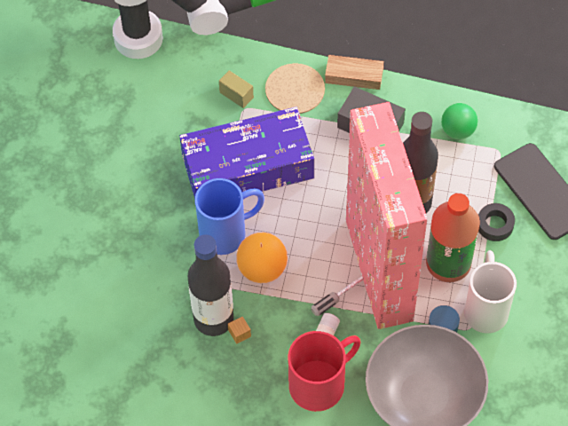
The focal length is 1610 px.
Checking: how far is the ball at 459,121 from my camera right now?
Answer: 2.48 meters
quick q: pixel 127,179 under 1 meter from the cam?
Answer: No
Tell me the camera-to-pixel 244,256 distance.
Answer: 2.36 meters
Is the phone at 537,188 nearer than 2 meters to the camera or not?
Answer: No
